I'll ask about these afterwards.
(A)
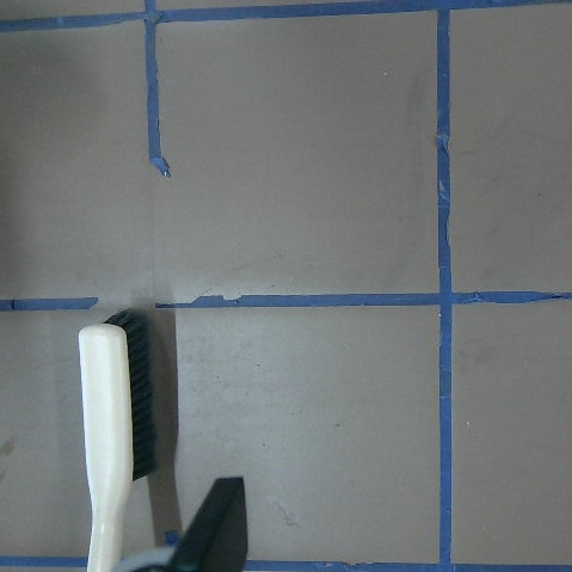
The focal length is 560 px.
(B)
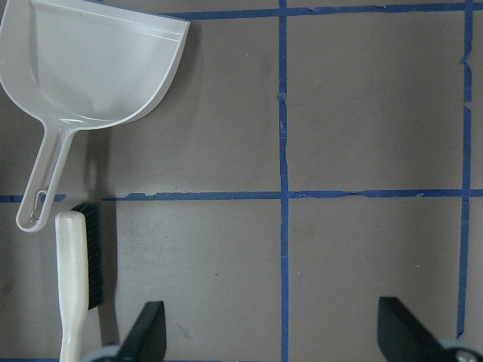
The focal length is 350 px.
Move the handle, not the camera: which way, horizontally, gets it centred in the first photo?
right
